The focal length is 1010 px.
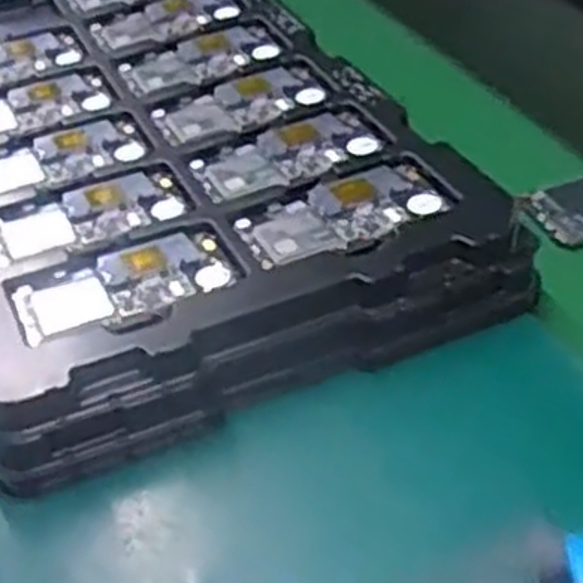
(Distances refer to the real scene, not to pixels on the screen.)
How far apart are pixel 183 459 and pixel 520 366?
0.193 m

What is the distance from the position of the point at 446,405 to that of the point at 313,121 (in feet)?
0.859

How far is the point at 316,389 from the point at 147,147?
24.9 cm

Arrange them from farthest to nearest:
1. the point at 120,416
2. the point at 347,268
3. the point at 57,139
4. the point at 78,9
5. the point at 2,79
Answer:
the point at 78,9 > the point at 2,79 > the point at 57,139 > the point at 347,268 > the point at 120,416

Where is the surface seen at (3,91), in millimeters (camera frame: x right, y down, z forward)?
(-225, -155, 791)

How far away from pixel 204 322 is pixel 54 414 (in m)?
0.096

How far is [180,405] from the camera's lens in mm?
540

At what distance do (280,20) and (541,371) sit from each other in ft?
1.403

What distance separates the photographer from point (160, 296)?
0.578 meters

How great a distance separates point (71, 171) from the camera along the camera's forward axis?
696 mm

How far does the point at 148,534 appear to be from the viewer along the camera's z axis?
519 millimetres

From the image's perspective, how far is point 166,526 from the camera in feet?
1.713

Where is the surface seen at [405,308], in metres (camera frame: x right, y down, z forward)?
(0.065, 0.010, 0.573)

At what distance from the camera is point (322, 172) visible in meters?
0.676

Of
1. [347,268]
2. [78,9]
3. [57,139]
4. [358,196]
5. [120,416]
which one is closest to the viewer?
[120,416]

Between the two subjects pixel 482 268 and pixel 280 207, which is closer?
pixel 482 268

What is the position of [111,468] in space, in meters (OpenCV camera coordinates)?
(-0.096, 0.094, 0.529)

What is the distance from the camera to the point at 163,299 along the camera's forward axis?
575 millimetres

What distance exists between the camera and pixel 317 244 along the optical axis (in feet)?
1.993

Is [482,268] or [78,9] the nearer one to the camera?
[482,268]

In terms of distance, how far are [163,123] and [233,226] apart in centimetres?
15.2

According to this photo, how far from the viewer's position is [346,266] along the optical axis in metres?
0.583
